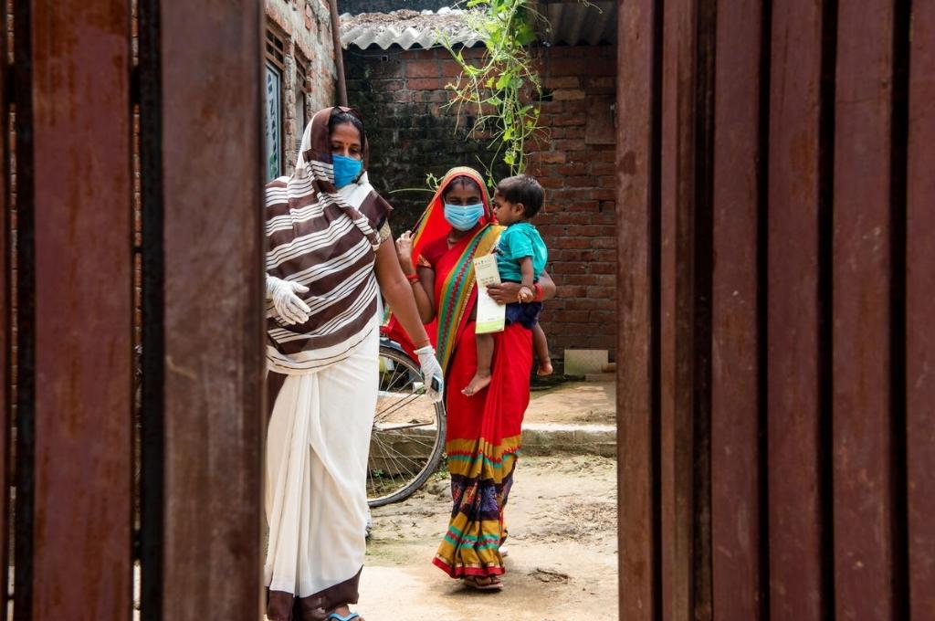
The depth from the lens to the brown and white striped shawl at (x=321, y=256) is 456.9 cm.
